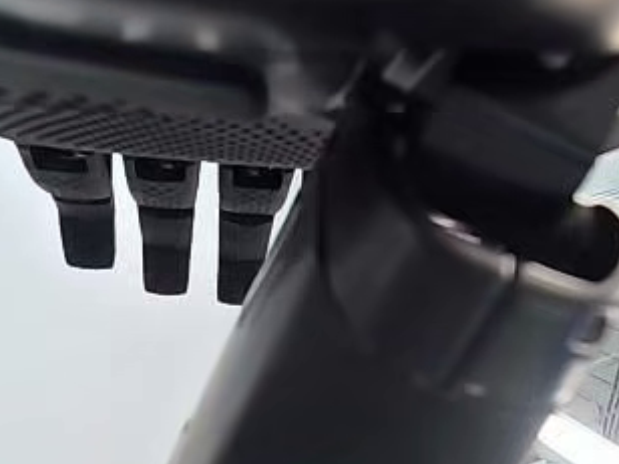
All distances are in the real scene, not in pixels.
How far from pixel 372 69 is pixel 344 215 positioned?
0.013 meters

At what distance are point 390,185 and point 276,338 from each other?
1.9 cm

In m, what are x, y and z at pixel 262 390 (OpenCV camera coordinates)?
(-0.005, 0.016, 0.060)

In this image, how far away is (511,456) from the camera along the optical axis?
0.062 m

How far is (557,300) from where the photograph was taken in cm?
5.4

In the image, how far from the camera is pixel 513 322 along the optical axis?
0.054 m

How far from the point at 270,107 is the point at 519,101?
0.022m

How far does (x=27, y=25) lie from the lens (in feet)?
0.157

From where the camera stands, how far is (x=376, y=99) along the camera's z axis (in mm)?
58

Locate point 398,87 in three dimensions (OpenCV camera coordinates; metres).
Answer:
(0.008, -0.013, 0.056)

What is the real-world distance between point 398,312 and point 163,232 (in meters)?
0.127

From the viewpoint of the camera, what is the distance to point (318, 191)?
0.062 meters

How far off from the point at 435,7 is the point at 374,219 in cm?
1.8

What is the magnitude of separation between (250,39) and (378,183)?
0.017 metres

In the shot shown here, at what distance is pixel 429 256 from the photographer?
0.053 m

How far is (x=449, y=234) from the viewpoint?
5.4 centimetres

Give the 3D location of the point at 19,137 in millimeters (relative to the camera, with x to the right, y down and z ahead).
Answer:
(-41, -13, 85)

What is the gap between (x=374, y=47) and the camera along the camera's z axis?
0.169 ft
